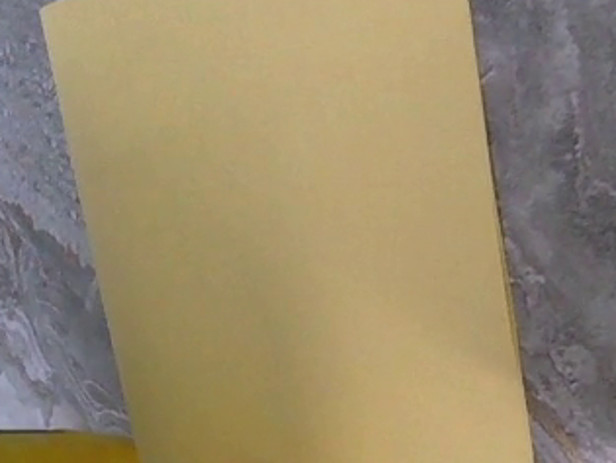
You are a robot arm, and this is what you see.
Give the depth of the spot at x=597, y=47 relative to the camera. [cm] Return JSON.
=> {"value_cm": 9.2}
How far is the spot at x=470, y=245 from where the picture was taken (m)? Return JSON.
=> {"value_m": 0.111}
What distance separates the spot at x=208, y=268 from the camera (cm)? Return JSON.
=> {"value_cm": 15.9}
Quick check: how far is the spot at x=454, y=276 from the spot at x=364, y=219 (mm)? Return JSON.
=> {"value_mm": 19}
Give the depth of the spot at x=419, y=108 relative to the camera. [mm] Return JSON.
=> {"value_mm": 114}
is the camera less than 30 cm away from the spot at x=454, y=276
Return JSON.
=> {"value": true}
